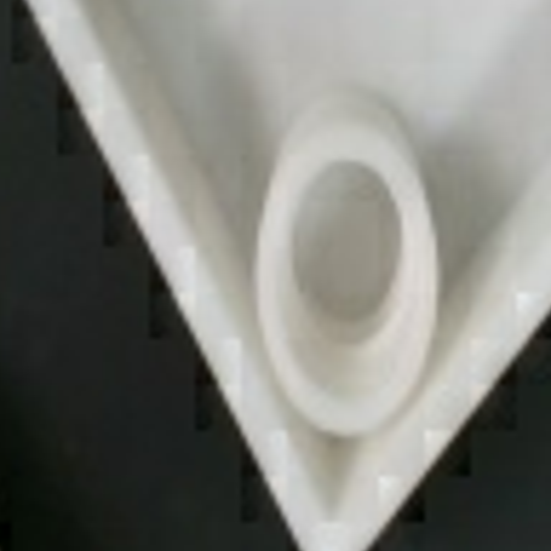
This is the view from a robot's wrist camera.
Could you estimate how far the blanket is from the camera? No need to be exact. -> I can't spot any blanket.
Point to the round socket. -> 347,249
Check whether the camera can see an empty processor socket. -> No
